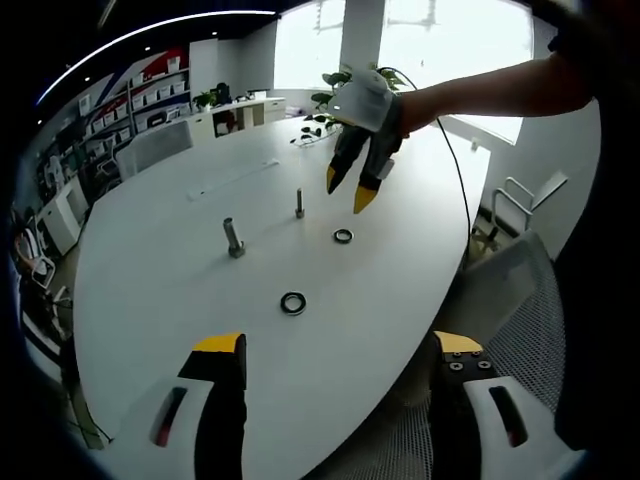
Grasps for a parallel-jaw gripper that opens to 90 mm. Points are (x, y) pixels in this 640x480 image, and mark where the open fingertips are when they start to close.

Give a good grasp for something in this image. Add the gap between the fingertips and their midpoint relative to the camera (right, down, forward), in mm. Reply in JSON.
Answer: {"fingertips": [[223, 241], [242, 232]], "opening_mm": 35, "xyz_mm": [-158, -13, 312]}

